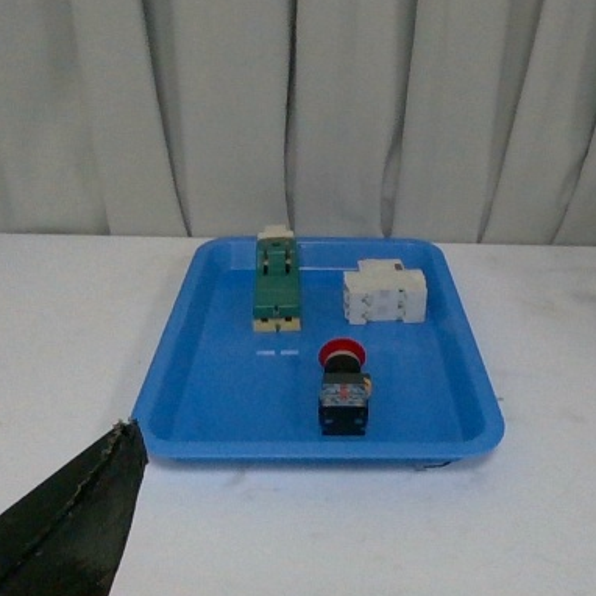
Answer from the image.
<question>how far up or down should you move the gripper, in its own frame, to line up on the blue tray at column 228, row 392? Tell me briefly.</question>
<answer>The gripper should go 25.6 cm down.</answer>
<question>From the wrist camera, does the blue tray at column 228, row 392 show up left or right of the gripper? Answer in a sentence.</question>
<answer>The side of the gripper that the blue tray at column 228, row 392 is on is the left.</answer>
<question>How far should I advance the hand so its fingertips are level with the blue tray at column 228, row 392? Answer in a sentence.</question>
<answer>Moving straight along its axis, the tool tip reaches the level of the blue tray at column 228, row 392 after 33.2 cm.</answer>
